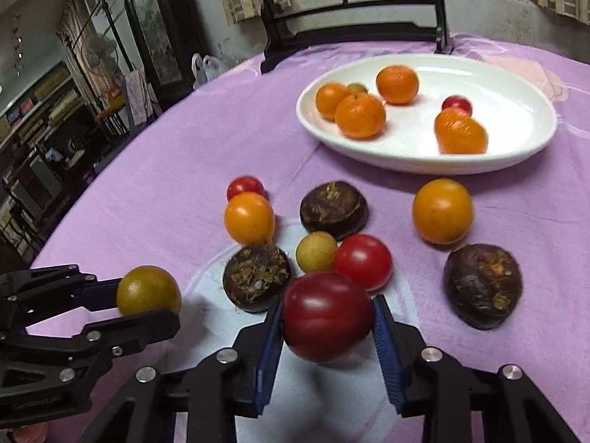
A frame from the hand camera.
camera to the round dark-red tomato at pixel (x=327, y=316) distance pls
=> Maybe 10.0 cm.
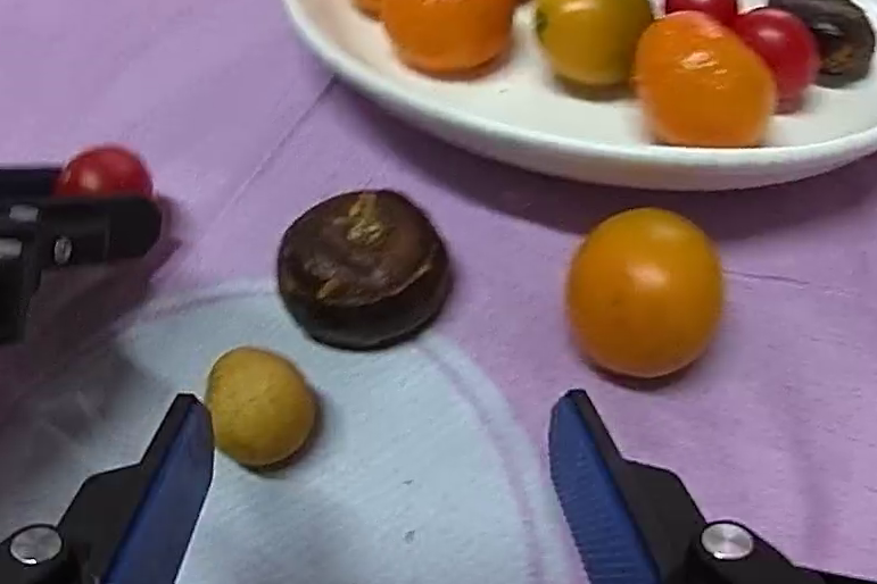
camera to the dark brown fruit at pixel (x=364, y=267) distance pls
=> Maybe 16.2 cm.
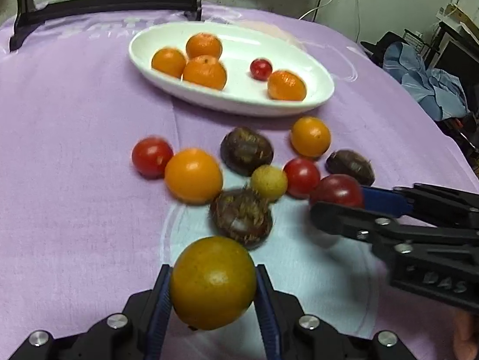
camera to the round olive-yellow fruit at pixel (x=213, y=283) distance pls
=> Maybe 9.7 cm.
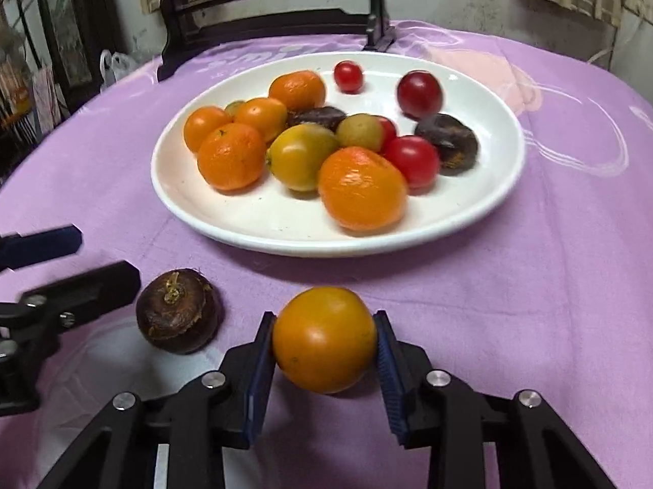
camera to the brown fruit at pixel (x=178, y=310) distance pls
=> Maybe 12.3 cm.
